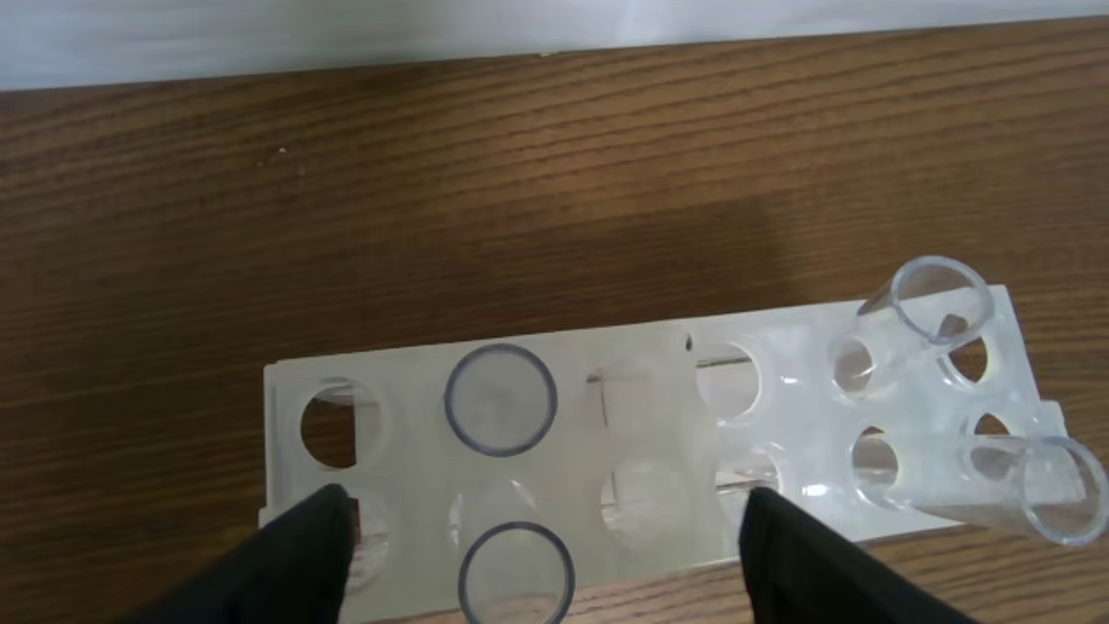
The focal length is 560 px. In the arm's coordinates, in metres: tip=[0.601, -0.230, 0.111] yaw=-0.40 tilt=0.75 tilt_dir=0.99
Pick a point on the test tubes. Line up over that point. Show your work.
Test tubes: pixel (503, 397)
Where the gripper would land: (532, 510)
Gap right in the image ≈ -0.007 m
Gap up in the image ≈ 0.023 m
Image right, in the arm's axes = (cos(yaw), sin(yaw)) = (cos(-0.40), sin(-0.40)) = (0.921, -0.389)
Image up, in the arm's axes = (-sin(yaw), cos(yaw)) = (0.389, 0.921)
Move = gap right · image right + gap up · image up = -0.007 · (0.921, -0.389) + 0.023 · (0.389, 0.921) = (0.002, 0.024) m
Goal = tip + move = (0.601, -0.230) + (0.002, 0.024) = (0.603, -0.206) m
Length of the move = √(0.002² + 0.024²) = 0.024 m
Lined up already (within 0.02 m)? 0.024 ≥ 0.02, so no
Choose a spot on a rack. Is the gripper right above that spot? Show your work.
Rack: pixel (650, 408)
Where the gripper would land: (532, 510)
Gap right in the image ≈ 0.026 m
Gap up in the image ≈ 0.022 m
Image right, in the arm's axes = (cos(yaw), sin(yaw)) = (cos(-0.40), sin(-0.40)) = (0.921, -0.389)
Image up, in the arm's axes = (-sin(yaw), cos(yaw)) = (0.389, 0.921)
Move = gap right · image right + gap up · image up = 0.026 · (0.921, -0.389) + 0.022 · (0.389, 0.921) = (0.033, 0.010) m
Goal = tip + move = (0.601, -0.230) + (0.033, 0.010) = (0.634, -0.220) m
Length of the move = √(0.033² + 0.010²) = 0.034 m
Lined up (within 0.02 m)? 0.034 ≥ 0.02, so no
